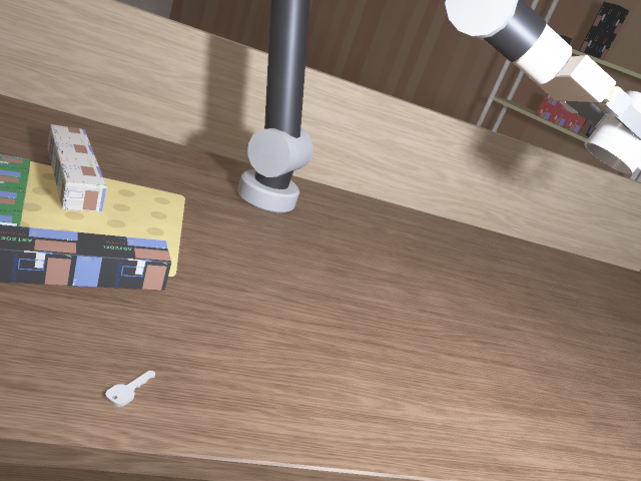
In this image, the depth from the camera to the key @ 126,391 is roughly 462 millimeters.
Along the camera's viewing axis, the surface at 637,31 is 2192 millimeters out.
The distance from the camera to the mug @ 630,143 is 636 millimeters.
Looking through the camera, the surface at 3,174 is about 675 millimeters away.
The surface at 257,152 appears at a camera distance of 856 millimeters.
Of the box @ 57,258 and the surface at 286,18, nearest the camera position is the box @ 57,258.
